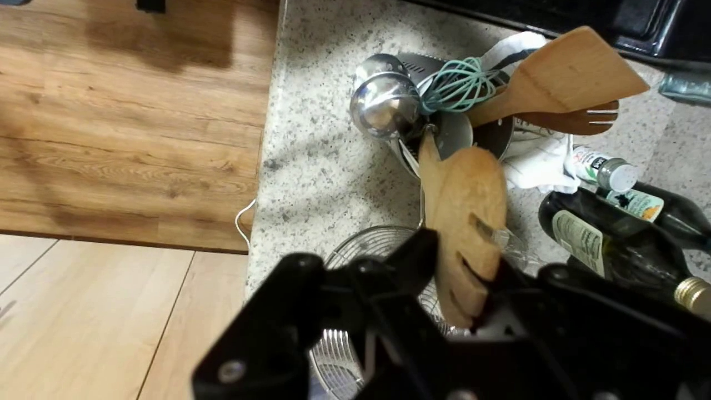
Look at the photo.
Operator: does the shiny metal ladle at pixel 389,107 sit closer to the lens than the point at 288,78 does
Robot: yes
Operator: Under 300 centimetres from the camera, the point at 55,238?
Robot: yes
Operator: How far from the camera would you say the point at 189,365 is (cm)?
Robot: Roughly 95 centimetres from the viewpoint.
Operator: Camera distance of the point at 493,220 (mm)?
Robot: 129 millimetres or so.
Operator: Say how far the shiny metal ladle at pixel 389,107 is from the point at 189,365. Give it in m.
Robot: Roughly 0.88 metres.
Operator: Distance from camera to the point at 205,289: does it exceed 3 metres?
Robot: no
